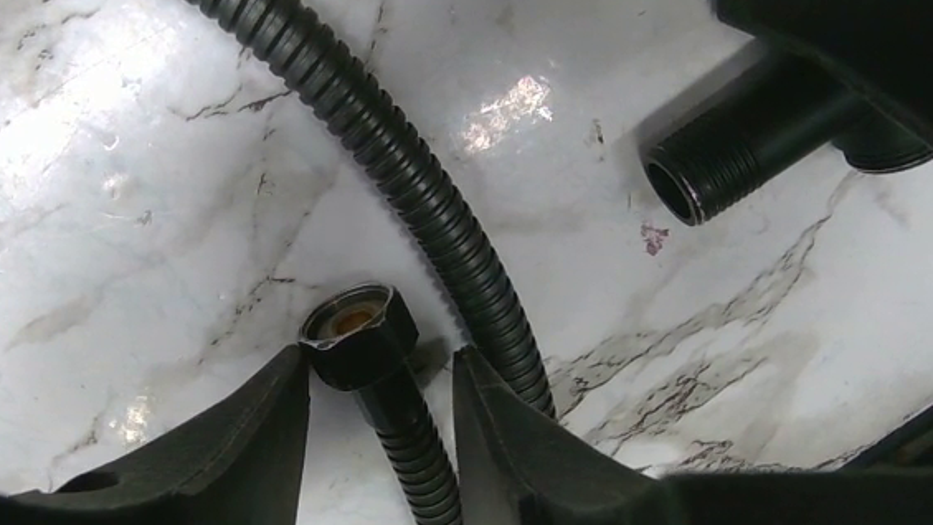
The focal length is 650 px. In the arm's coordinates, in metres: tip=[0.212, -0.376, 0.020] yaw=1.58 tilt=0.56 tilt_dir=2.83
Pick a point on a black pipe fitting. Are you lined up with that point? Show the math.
Black pipe fitting: pixel (362, 335)
Going straight down, the gripper lands at: (381, 358)
Error right in the image ≈ -0.006 m
Error up in the image ≈ 0.011 m
Image right, in the arm's axes = (cos(yaw), sin(yaw)) = (cos(1.58), sin(1.58)) = (-0.009, 1.000)
Image up, in the arm's axes = (-sin(yaw), cos(yaw)) = (-1.000, -0.009)
Move = error right × image right + error up × image up = -0.006 × (-0.009, 1.000) + 0.011 × (-1.000, -0.009) = (-0.011, -0.006) m
New position = tip + move = (0.212, -0.376) + (-0.011, -0.006) = (0.201, -0.382) m
Distance to move = √((-0.011)² + (-0.006)²) = 0.013 m
Lined up (within 0.02 m)? 0.013 < 0.02, so yes
